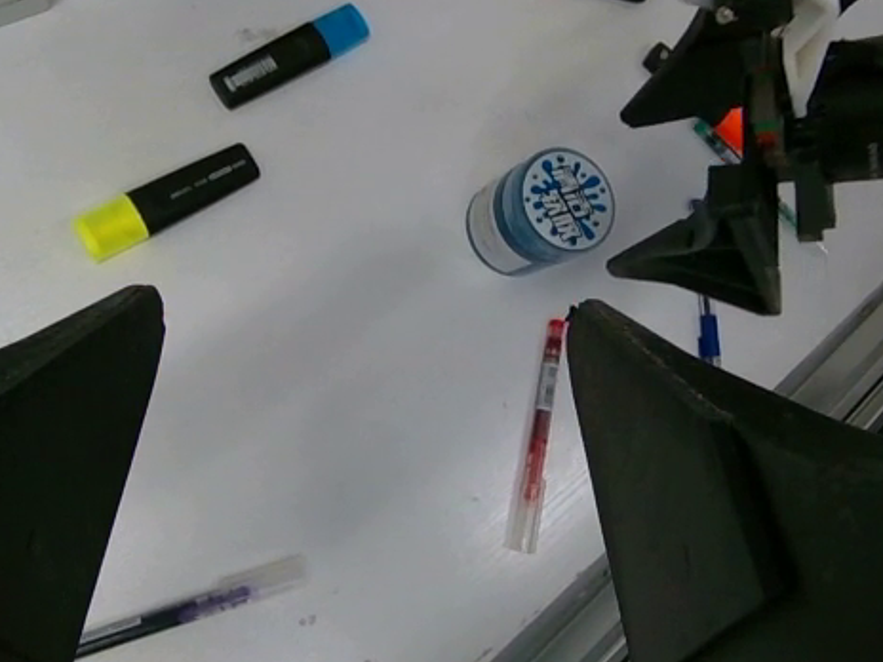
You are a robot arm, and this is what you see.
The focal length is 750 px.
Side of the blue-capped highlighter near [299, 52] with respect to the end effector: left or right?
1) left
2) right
1

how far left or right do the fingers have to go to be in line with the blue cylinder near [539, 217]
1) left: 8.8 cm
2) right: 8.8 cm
2

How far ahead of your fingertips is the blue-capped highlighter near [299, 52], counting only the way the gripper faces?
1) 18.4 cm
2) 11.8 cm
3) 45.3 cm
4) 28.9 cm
4

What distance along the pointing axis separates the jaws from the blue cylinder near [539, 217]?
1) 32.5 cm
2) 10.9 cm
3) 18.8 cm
3

